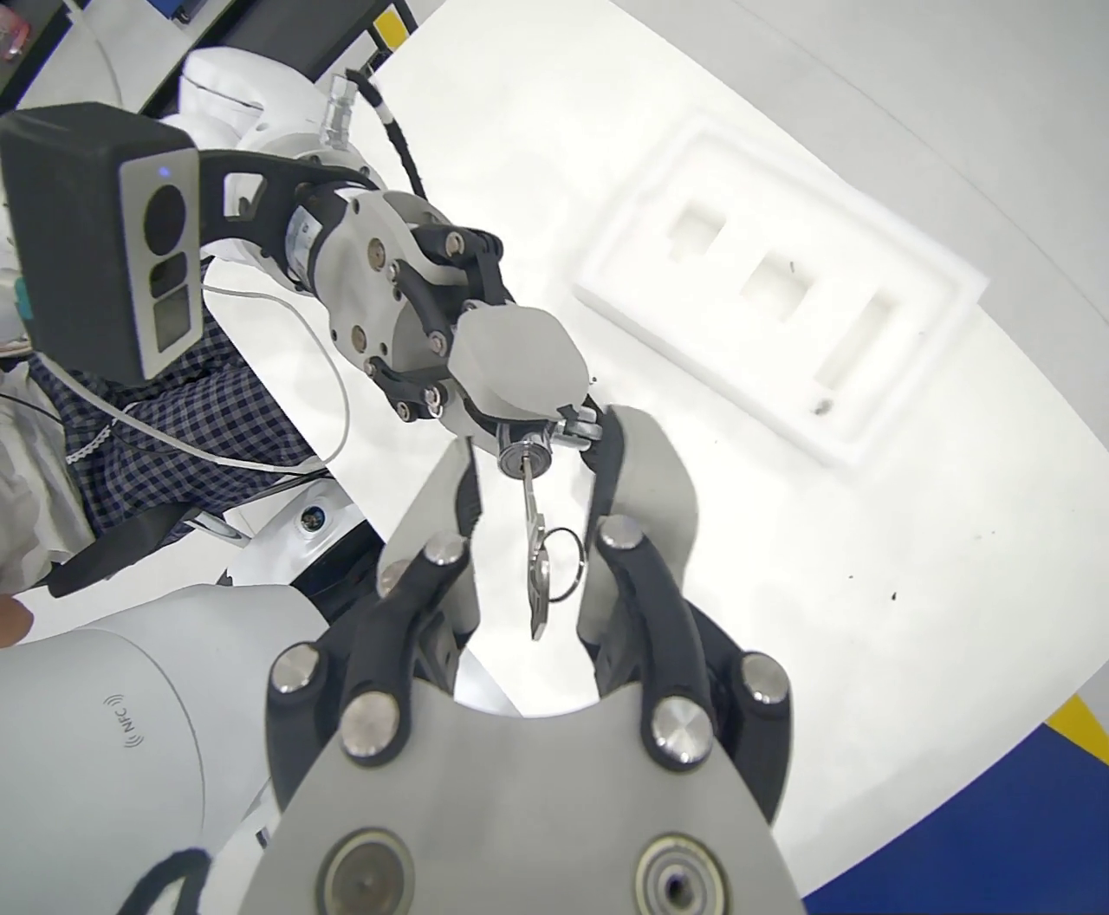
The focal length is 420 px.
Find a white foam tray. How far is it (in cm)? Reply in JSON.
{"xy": [781, 294], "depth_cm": 37.5}
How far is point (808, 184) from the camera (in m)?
0.36
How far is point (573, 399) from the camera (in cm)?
14.7
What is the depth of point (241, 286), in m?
0.52
